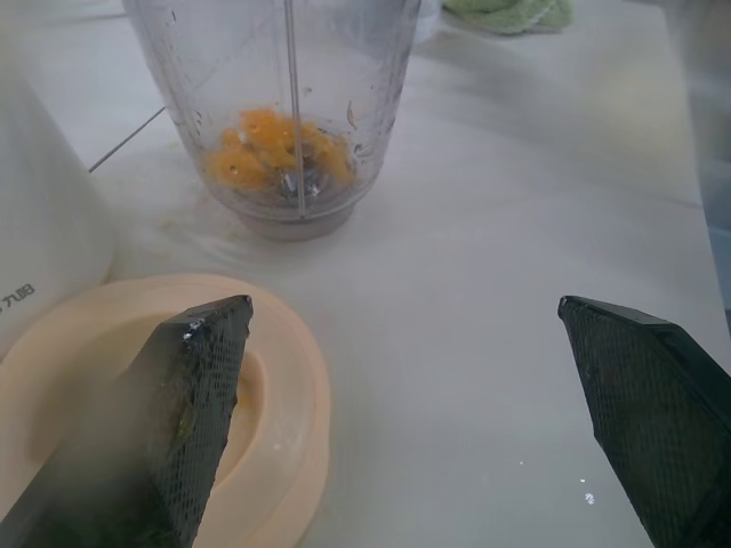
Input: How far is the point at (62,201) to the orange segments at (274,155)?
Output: ~3.6 inches
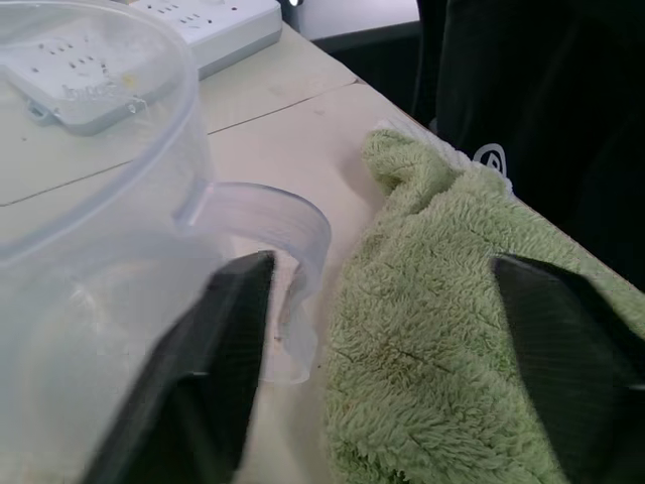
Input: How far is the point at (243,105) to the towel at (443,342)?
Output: ~8.6 inches
